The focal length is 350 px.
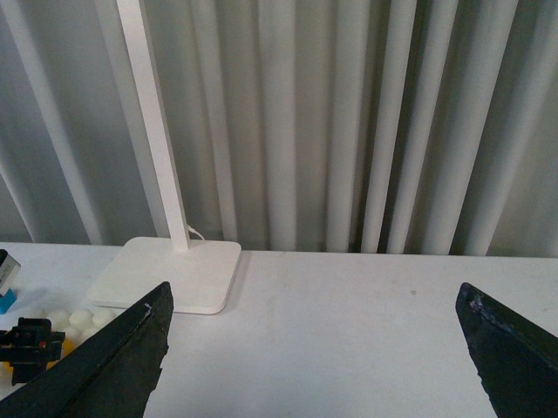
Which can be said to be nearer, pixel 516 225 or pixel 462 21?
pixel 462 21

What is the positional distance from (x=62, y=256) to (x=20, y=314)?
14.3cm

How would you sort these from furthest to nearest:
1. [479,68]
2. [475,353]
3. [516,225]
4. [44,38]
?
[516,225], [44,38], [479,68], [475,353]

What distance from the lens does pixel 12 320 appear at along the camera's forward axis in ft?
1.558

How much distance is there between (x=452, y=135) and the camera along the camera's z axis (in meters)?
0.509

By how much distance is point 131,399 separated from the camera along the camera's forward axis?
78 mm

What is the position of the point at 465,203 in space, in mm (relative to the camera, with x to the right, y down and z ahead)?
(316, -17, 586)

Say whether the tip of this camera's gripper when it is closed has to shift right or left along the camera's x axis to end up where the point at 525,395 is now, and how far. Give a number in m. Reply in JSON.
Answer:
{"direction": "right", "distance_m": 0.046}

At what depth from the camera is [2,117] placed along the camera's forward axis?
577 mm

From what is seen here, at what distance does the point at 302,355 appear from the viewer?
42.1cm

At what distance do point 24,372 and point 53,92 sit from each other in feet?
1.354

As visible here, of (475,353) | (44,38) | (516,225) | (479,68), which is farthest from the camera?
(516,225)

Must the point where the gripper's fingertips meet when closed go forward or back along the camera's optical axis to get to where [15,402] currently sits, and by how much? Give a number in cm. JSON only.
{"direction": "back", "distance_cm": 4.2}

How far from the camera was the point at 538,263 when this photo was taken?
1.869 ft

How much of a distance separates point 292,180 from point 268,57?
0.191m

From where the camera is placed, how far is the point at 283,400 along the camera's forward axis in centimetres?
37.3

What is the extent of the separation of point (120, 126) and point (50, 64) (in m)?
0.130

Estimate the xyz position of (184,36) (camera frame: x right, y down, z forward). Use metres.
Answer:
(-0.136, -0.255, 0.495)

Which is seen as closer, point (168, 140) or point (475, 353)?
point (475, 353)

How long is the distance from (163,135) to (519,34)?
0.485 metres

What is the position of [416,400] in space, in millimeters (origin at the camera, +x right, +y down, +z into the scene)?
(148, 202, 371)

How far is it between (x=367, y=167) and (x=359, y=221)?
0.103m

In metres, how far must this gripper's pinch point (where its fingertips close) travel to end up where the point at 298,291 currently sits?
0.433

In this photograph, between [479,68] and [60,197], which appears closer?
[479,68]

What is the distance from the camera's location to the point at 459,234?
611 mm

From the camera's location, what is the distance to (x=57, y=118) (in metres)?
0.549

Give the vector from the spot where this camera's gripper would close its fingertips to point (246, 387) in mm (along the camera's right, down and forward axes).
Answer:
(-45, 174, 286)
